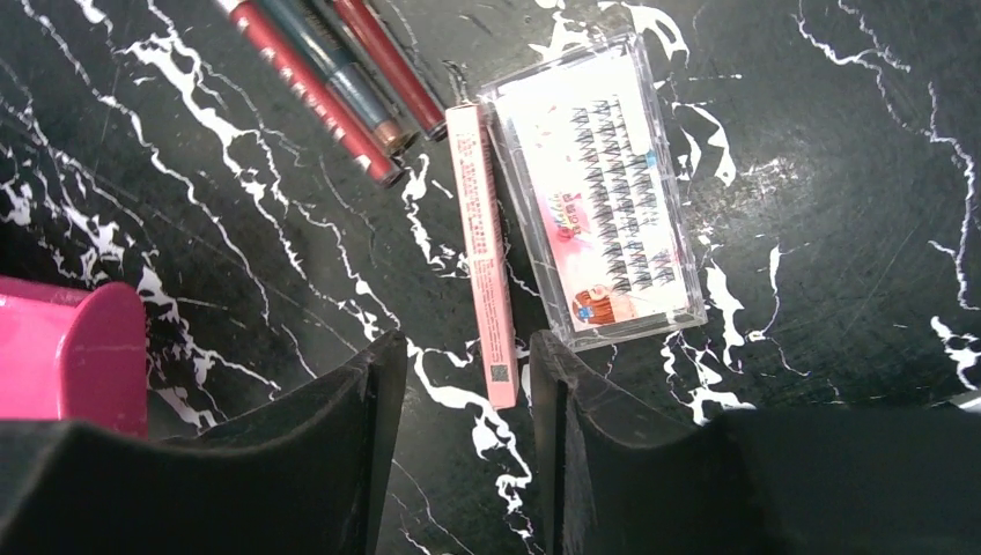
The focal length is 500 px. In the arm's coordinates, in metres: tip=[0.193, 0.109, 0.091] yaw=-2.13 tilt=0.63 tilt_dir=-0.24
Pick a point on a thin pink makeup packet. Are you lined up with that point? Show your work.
Thin pink makeup packet: pixel (464, 127)
Going straight down, the gripper lands at: (504, 284)
Error right in the image ≈ -0.016 m
Error up in the image ≈ 0.063 m
Image right, in the arm's axes = (cos(yaw), sin(yaw)) = (cos(-2.13), sin(-2.13)) = (-0.531, -0.848)
Image up, in the arm's axes = (-sin(yaw), cos(yaw)) = (0.848, -0.531)
Move = error right × image right + error up × image up = -0.016 × (-0.531, -0.848) + 0.063 × (0.848, -0.531) = (0.062, -0.020) m
Target = tip + move = (0.193, 0.109) + (0.062, -0.020) = (0.255, 0.089) m
Distance to move = √(0.062² + (-0.020)²) = 0.065 m
Lined up (within 0.02 m)? 0.065 ≥ 0.02, so no
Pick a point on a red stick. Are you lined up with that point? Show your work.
Red stick: pixel (318, 97)
Going straight down, the gripper lands at: (504, 284)
Error right in the image ≈ -0.080 m
Error up in the image ≈ 0.076 m
Image right, in the arm's axes = (cos(yaw), sin(yaw)) = (cos(-2.13), sin(-2.13)) = (-0.531, -0.848)
Image up, in the arm's axes = (-sin(yaw), cos(yaw)) = (0.848, -0.531)
Move = error right × image right + error up × image up = -0.080 × (-0.531, -0.848) + 0.076 × (0.848, -0.531) = (0.107, 0.027) m
Target = tip + move = (0.193, 0.109) + (0.107, 0.027) = (0.300, 0.136) m
Distance to move = √(0.107² + 0.027²) = 0.110 m
Lined up (within 0.02 m)? 0.110 ≥ 0.02, so no
